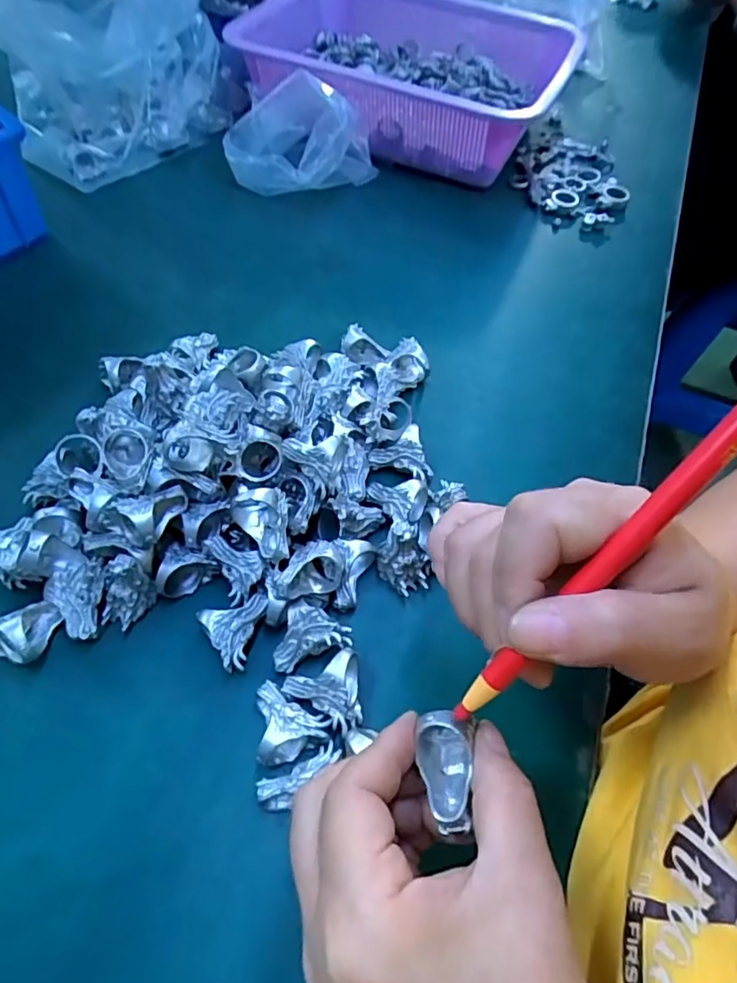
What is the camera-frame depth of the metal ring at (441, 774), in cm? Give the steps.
Edge pixels: (447, 709), (443, 837)
Real span across the view ~ 4.4 cm
Apparent span = sqrt((447 - 443)**2 + (837 - 709)**2) = 128 px
Focal length ~ 570 px
Distance = focal length * real span / apparent span = 570 * 4.4 / 128 = 19.6 cm
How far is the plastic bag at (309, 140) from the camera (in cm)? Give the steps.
Edge pixels: (222, 141), (367, 141)
Real span across the view ~ 12.5 cm
Apparent span = 367 - 222 = 145 px
Distance = focal length * real span / apparent span = 570 * 12.5 / 145 = 49.1 cm
